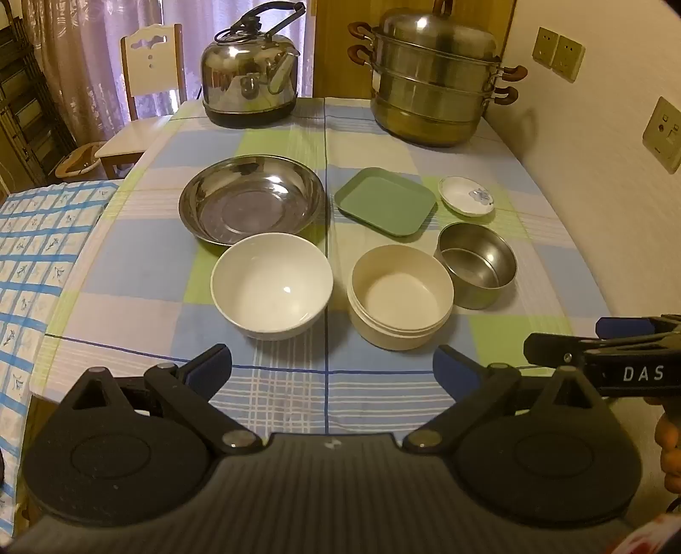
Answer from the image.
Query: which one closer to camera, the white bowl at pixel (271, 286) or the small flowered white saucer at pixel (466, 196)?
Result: the white bowl
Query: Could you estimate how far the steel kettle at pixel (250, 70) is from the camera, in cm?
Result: 54.2 centimeters
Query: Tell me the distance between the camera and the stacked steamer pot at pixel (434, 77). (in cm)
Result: 49.8 centimeters
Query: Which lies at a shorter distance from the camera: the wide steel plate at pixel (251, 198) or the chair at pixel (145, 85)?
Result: the wide steel plate
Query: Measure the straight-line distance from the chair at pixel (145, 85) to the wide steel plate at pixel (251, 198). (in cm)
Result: 149.7 centimeters
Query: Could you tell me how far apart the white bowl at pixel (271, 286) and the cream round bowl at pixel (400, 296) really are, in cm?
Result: 15.5 centimeters
